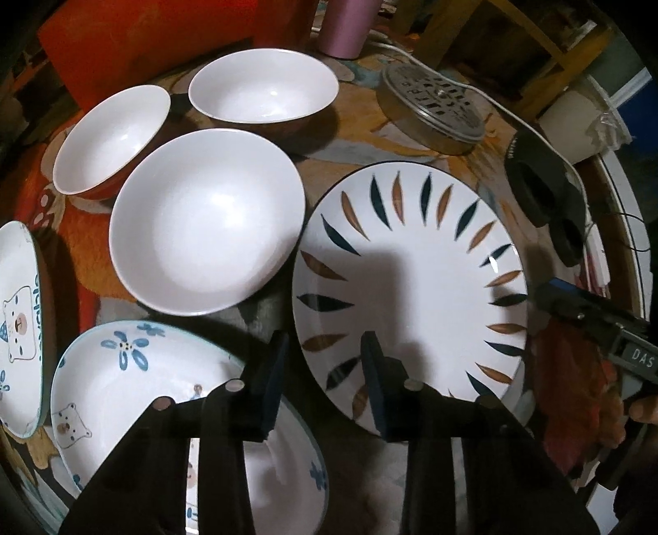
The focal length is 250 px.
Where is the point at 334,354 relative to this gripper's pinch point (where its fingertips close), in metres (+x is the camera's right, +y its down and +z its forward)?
(0.004, 0.013, 0.013)

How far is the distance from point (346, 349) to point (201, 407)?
0.332 feet

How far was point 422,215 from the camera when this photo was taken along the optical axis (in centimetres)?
19.2

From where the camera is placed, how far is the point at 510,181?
25.5cm

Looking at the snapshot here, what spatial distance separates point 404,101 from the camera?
0.637 ft

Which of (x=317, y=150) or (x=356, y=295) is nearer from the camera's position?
(x=356, y=295)

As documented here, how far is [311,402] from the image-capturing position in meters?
0.147

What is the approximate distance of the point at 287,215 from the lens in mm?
127

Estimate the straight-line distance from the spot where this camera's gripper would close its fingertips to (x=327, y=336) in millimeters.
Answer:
16

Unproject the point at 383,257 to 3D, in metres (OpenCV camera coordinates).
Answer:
(0.040, -0.012, 0.180)

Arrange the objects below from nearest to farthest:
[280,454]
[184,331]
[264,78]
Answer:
1. [184,331]
2. [280,454]
3. [264,78]

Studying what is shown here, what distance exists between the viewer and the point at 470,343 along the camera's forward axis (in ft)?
0.592

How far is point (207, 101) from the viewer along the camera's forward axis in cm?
14.2

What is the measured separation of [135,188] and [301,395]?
0.163 metres

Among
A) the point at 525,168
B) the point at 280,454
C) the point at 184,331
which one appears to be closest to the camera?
the point at 184,331

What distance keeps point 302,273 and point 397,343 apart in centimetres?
8.6

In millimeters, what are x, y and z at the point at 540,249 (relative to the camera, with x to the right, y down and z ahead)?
(282, -33, 247)

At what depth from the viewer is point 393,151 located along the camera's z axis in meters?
0.215

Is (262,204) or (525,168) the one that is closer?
(262,204)

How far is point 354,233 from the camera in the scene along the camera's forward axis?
17.2 cm

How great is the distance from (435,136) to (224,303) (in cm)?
24.1

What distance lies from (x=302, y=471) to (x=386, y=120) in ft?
1.010

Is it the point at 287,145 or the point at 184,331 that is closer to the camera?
the point at 184,331

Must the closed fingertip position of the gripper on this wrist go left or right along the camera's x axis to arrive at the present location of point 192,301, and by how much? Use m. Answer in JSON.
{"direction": "left", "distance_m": 0.063}

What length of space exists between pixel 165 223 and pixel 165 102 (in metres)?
0.094

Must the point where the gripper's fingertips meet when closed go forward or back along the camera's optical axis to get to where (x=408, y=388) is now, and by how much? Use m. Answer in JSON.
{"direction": "back", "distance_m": 0.057}

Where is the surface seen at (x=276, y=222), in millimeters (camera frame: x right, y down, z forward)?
(-27, -27, 129)
